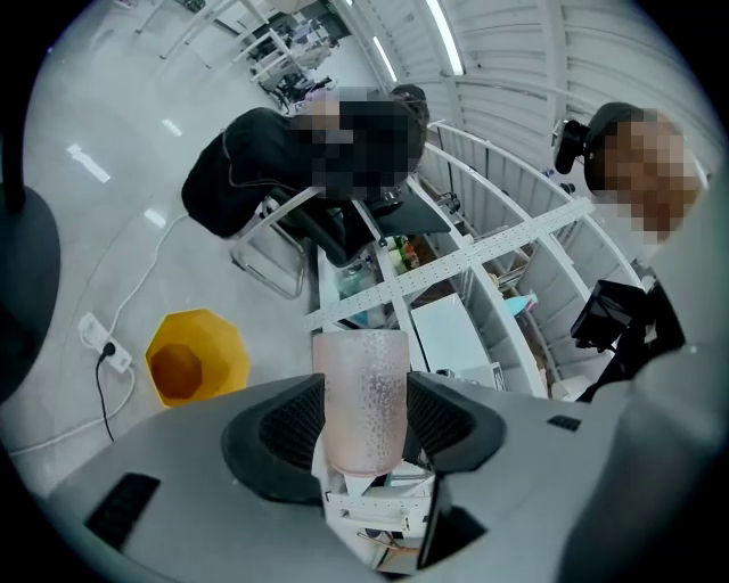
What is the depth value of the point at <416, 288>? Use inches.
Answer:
Its depth is about 32.4 in.
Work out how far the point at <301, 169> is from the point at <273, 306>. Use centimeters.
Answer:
Roughly 65.3 cm in a straight line.
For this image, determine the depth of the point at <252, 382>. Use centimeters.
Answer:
55.8 cm.
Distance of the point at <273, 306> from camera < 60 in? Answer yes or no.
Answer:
Yes
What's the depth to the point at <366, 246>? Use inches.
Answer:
Close to 30.6 in.
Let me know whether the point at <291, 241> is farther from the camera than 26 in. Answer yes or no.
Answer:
Yes
